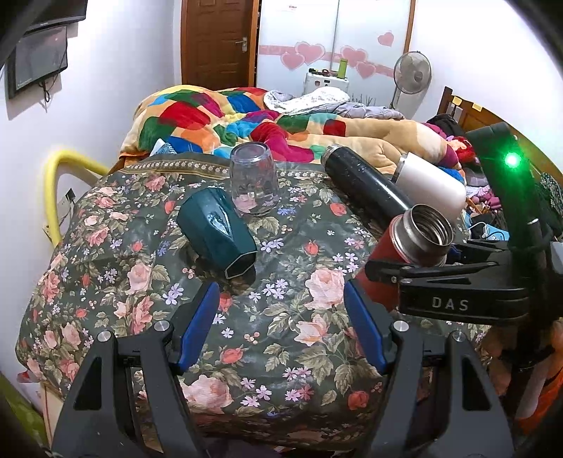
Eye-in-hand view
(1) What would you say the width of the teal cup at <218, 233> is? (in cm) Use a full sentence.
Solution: Measured across, the teal cup at <218, 233> comes to 6.1 cm.
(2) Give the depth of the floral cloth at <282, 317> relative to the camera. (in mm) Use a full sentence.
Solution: The depth of the floral cloth at <282, 317> is 207 mm.
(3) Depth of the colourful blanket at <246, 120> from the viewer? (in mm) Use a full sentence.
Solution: The colourful blanket at <246, 120> sits 752 mm from the camera.
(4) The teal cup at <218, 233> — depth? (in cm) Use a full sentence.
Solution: The teal cup at <218, 233> appears at a camera distance of 20.5 cm.
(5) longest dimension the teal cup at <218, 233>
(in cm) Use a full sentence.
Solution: Measured end to end, the teal cup at <218, 233> is approximately 10.5 cm.
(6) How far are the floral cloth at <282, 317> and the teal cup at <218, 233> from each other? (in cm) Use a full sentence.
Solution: The floral cloth at <282, 317> and the teal cup at <218, 233> are 10.6 cm apart.
